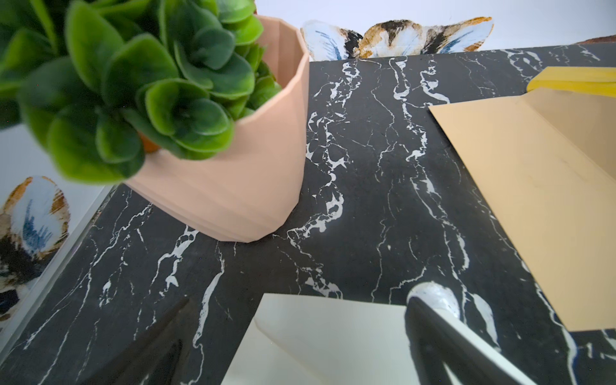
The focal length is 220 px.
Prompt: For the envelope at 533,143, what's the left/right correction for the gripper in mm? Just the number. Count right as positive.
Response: 230

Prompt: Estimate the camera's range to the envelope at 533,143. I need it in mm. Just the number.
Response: 213

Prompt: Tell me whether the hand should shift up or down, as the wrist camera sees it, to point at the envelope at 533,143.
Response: up

